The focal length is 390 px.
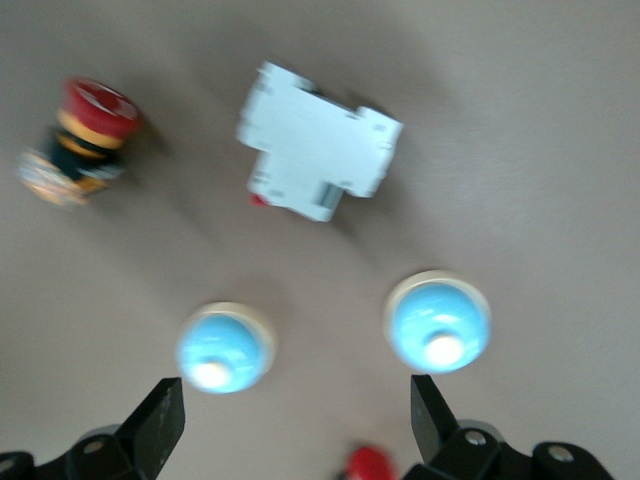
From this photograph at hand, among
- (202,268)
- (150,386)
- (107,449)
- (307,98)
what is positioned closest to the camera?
(107,449)

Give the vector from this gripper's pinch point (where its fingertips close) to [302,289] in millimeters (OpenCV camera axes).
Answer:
(-3, -26, 109)

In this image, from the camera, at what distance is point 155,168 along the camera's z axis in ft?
0.844

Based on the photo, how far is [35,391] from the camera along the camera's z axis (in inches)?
13.64

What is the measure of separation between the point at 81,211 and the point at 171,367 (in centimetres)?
14.0

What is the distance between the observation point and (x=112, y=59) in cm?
23.6

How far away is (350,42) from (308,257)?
0.134m

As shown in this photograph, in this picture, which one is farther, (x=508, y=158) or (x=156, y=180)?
(x=156, y=180)

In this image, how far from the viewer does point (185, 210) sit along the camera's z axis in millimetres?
265

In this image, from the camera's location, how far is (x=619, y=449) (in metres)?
0.279

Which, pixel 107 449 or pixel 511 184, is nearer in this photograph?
pixel 107 449

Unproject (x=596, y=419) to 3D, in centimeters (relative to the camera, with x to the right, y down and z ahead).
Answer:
(19.6, 12.7, 27.4)

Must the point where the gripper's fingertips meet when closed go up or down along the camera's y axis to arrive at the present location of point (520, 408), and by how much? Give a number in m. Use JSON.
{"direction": "down", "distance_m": 0.062}

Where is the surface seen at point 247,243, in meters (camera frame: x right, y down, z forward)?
(-0.051, 0.001, 0.267)

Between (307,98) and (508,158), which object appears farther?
(508,158)

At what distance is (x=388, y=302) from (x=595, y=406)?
6.50 inches

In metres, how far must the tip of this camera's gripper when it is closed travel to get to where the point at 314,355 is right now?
0.130

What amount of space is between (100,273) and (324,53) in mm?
227

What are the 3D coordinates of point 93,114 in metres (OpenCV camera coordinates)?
(-0.131, -0.073, 0.219)

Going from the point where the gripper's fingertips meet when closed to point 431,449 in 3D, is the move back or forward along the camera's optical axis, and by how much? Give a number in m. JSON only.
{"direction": "back", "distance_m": 0.045}

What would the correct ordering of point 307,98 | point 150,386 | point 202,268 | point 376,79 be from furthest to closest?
1. point 150,386
2. point 202,268
3. point 376,79
4. point 307,98

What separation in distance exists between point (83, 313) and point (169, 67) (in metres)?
0.205

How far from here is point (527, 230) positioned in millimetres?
237

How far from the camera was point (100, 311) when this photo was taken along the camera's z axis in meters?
0.305

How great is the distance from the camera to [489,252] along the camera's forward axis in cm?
24.5

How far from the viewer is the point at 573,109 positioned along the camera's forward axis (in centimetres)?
21.1

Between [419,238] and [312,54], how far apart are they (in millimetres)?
128
